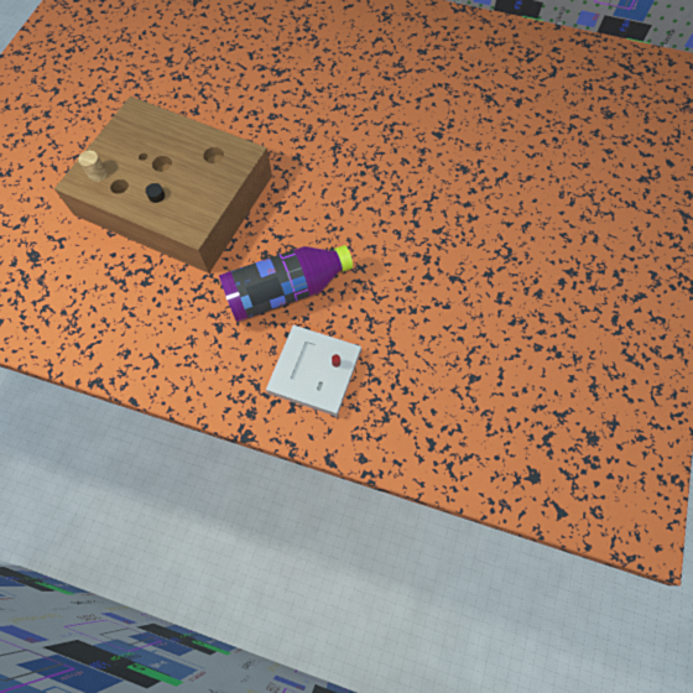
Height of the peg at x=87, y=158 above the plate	1.2 inches
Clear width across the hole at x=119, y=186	0.9 inches
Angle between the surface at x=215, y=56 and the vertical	90°
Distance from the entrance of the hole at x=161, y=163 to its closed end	0.6 inches
